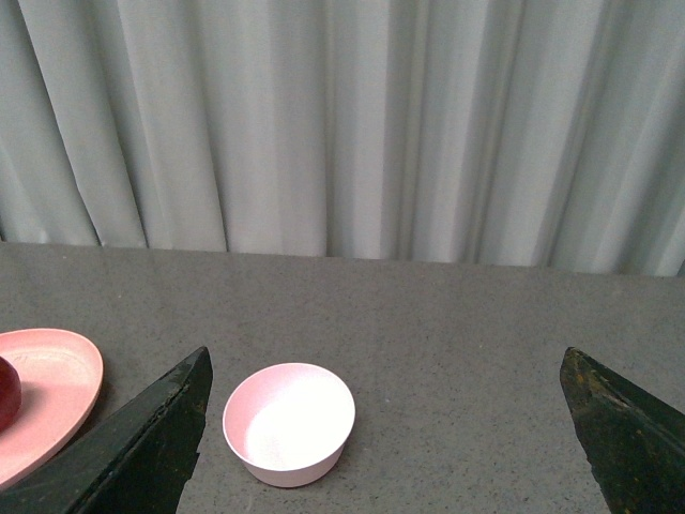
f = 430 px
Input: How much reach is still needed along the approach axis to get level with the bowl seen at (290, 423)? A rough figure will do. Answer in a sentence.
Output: Along the gripper's pointing direction, the bowl seen at (290, 423) lies ahead of the fingertips by 22 cm.
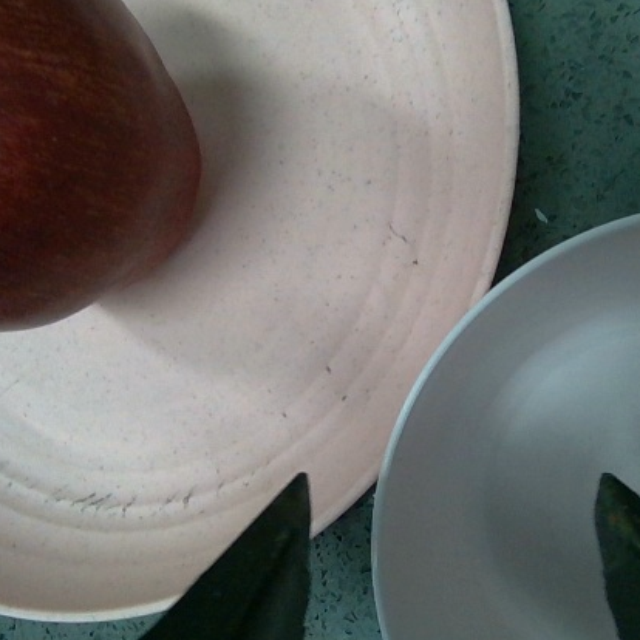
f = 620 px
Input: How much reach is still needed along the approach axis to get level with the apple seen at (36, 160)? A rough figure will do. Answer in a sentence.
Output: Along the gripper's pointing direction, the apple seen at (36, 160) lies ahead of the fingertips by 3 cm.
